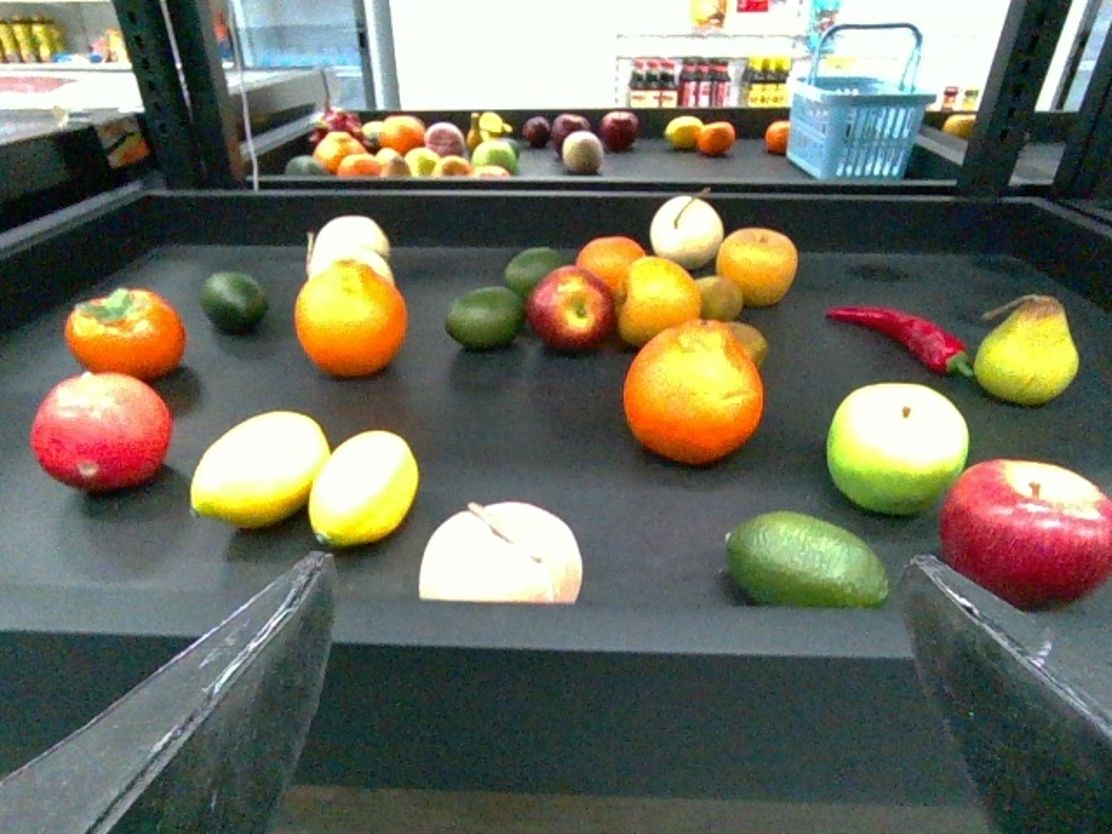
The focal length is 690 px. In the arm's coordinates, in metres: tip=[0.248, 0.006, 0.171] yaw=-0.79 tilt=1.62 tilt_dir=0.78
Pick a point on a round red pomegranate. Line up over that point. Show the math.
Round red pomegranate: pixel (103, 430)
Spot straight below the gripper: below the image
Offset right in the image ~ -0.298 m
Offset up in the image ~ 0.303 m
Image right, in the arm's axes = (cos(yaw), sin(yaw)) = (cos(-0.79), sin(-0.79)) = (0.704, -0.710)
Image up, in the arm's axes = (-sin(yaw), cos(yaw)) = (0.710, 0.704)
Move = offset right * image right + offset up * image up = -0.298 * (0.704, -0.710) + 0.303 * (0.710, 0.704) = (0.005, 0.425) m
New position = tip + move = (0.248, 0.006) + (0.005, 0.425) = (0.253, 0.431) m
Distance to move = sqrt(0.005**2 + 0.425**2) = 0.425 m
Lined up already (within 0.02 m)? 0.425 >= 0.02, so no
